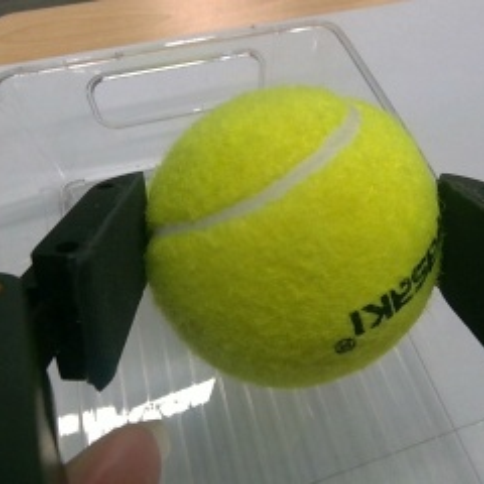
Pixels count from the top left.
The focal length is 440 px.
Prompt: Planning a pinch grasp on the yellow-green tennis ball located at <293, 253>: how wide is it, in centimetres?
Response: about 5.2 centimetres

